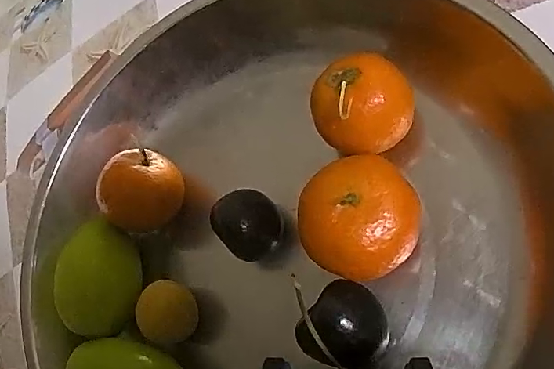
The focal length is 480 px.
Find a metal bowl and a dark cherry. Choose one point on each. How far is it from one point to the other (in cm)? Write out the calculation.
Metal bowl: pixel (512, 292), depth ≈ 15.5 cm
Dark cherry: pixel (247, 222), depth ≈ 16.7 cm
Difference across the image ≈ 9.4 cm
Depth difference = 16.7 - 15.5 = 1.2 cm
Total distance = √(difference across the image² + depth difference²) = √(9.4² + 1.2²) = 9.5 cm
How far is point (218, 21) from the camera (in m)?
0.19
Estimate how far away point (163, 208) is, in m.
0.18
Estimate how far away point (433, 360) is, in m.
0.16
